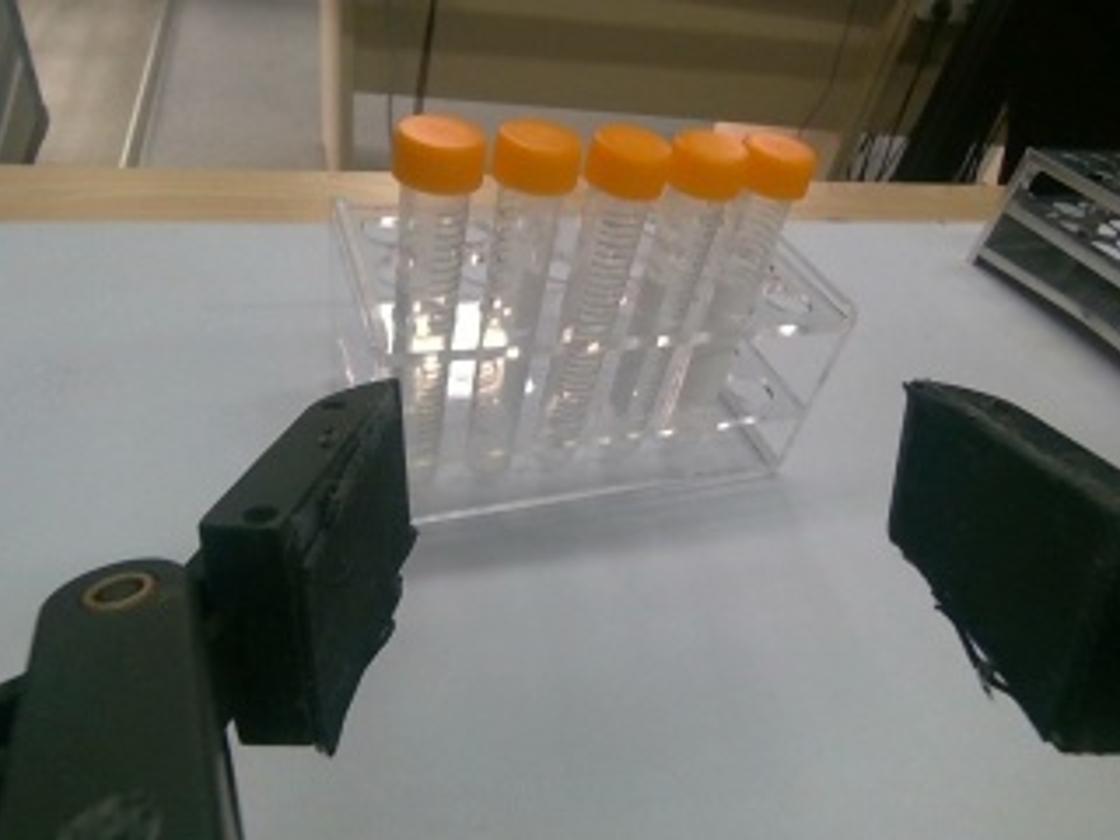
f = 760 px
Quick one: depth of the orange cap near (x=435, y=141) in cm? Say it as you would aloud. Seventeen centimetres
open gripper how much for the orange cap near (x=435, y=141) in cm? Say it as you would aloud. Two centimetres
